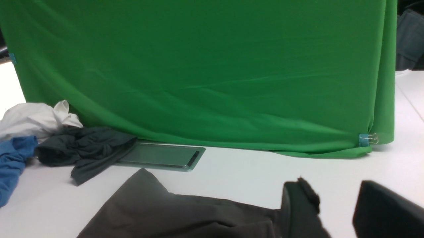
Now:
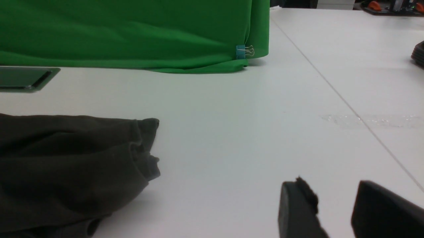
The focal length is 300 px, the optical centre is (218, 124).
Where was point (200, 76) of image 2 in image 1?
[322, 162]
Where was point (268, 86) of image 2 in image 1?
[393, 179]
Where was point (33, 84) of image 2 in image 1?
[188, 164]
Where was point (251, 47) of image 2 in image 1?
[375, 135]
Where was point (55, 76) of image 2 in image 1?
[202, 155]
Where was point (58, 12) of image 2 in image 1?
[208, 108]
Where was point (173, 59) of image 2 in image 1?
[296, 143]
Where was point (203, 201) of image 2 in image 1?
out of view
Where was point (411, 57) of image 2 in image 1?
out of view
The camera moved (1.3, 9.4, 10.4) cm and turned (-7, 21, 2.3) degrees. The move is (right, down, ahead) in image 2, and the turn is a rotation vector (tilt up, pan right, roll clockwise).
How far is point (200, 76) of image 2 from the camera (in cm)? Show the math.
In image 1: (322, 162)
Lens distortion: small
Corrected for the turn = (322, 162) rotated by (7, -21, -2.3) degrees = (208, 122)
Shift in y = 122 - 76 = 46 px
Pixels from centre = 122 - 124 = -2 px
Depth = (focal length · move down - pixels from centre · move ahead) / shift = (300 · 9.4 - (-2) · 10.4) / 46 = (2820 - (-20.8)) / 46 = 2840.8 / 46 = 61.8 cm
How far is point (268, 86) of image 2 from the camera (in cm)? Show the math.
In image 1: (393, 179)
Lens distortion: small
Corrected for the turn = (393, 179) rotated by (7, -21, -2.3) degrees = (267, 133)
Shift in y = 133 - 86 = 47 px
Pixels from centre = 133 - 124 = 9 px
Depth = (focal length · move down - pixels from centre · move ahead) / shift = (300 · 9.4 - 9 · 10.4) / 47 = (2820 - 93.6) / 47 = 2726.4 / 47 = 58.0 cm
